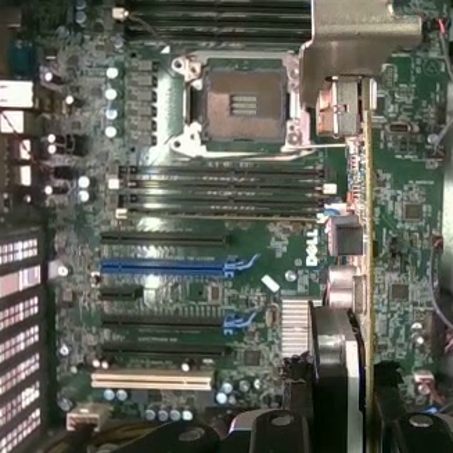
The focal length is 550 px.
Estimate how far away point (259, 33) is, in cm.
38.2
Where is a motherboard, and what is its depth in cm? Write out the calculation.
Position in the image: (211, 212)
Edge pixels: (43, 197), (440, 206)
Size in pixels = sqrt((440 - 43)**2 + (206 - 197)**2) = 397 px
Actual size ~ 28.5 cm
Depth = focal length * actual size / size in pixels = 550 * 28.5 / 397 = 39.5 cm
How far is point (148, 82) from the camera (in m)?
0.38
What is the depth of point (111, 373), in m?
0.39
